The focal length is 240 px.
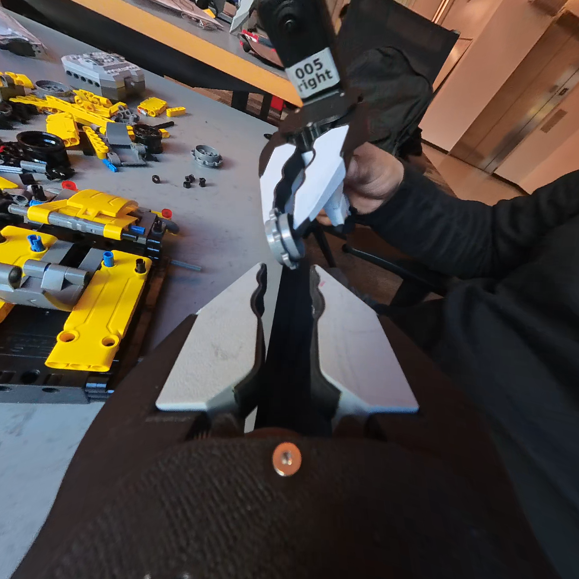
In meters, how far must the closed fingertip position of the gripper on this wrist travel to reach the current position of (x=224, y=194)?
0.19

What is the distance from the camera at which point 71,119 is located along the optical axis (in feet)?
0.84

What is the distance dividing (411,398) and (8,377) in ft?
0.51

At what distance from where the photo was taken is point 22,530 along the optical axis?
9.5 cm

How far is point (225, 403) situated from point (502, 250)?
40.9cm

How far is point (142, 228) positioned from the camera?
15.5 cm

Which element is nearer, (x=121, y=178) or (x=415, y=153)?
(x=121, y=178)

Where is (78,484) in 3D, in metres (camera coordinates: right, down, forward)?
(-0.043, 0.040, 0.049)

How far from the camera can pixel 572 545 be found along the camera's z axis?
0.12m

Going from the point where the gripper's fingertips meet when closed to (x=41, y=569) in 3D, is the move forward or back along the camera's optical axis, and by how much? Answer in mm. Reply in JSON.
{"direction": "back", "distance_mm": 112}

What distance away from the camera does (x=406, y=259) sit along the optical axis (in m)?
0.42

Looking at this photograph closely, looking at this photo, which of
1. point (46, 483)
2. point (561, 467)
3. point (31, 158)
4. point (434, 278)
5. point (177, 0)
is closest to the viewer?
point (46, 483)

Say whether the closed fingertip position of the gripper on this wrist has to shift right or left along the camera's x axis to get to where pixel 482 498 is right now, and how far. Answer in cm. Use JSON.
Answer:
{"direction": "right", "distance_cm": 3.8}

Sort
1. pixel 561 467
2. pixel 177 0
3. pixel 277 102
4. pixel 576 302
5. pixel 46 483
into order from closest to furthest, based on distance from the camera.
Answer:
pixel 46 483 → pixel 561 467 → pixel 576 302 → pixel 177 0 → pixel 277 102

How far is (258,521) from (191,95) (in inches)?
24.17

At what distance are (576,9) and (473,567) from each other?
6.60m

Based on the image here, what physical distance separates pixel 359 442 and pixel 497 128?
6583 millimetres

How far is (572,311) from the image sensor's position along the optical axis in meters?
0.17

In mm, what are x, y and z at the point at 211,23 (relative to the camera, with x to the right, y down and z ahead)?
(-164, -559, 511)

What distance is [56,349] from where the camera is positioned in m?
0.11

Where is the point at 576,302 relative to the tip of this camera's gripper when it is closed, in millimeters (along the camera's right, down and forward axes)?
(205, 24, 21)

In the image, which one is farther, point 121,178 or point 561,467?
point 121,178

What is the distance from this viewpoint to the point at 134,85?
1.143 feet

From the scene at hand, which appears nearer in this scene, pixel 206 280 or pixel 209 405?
pixel 209 405

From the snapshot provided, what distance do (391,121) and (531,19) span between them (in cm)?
543.6

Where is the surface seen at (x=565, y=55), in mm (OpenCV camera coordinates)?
(4298, -3646, 3782)

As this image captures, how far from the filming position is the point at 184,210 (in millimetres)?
247
